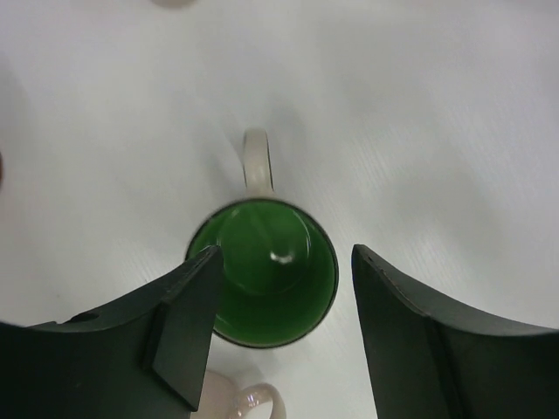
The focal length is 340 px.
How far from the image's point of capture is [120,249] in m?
0.325

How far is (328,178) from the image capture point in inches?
12.86

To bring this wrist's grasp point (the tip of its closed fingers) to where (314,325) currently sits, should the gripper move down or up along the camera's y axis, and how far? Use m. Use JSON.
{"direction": "down", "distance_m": 0.057}

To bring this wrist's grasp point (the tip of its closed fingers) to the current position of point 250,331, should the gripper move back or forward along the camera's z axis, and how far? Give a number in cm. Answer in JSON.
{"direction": "forward", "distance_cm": 9.0}

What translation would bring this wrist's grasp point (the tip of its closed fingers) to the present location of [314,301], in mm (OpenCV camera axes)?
(21, 49, 103)

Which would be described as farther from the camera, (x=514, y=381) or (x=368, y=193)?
(x=368, y=193)

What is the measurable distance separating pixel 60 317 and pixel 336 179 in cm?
29.9

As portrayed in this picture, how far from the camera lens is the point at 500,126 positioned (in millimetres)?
328

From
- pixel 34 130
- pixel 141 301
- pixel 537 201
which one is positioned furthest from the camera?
pixel 537 201

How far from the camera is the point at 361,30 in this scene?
31.7 cm

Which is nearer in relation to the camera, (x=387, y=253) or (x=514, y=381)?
(x=514, y=381)

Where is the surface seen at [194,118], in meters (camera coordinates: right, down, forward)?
(-0.084, -0.086, 0.318)

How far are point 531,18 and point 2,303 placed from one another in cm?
57.4

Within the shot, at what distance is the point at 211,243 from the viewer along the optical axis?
9.89 inches

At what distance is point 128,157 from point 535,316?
434 millimetres

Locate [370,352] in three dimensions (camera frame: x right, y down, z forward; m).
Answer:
(0.029, 0.048, 0.115)

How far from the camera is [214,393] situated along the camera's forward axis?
30.4 cm

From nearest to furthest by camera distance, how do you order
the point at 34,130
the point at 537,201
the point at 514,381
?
the point at 514,381
the point at 34,130
the point at 537,201

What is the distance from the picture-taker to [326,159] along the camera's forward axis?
325mm

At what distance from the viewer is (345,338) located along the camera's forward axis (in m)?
0.340

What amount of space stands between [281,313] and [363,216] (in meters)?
0.125

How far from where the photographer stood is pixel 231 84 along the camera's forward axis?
31.7 cm

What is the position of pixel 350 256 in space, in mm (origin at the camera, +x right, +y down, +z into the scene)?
(65, 45, 333)

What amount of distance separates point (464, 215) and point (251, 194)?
225 mm

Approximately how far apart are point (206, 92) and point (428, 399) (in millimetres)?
305

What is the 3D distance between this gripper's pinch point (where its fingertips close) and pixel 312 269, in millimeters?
156
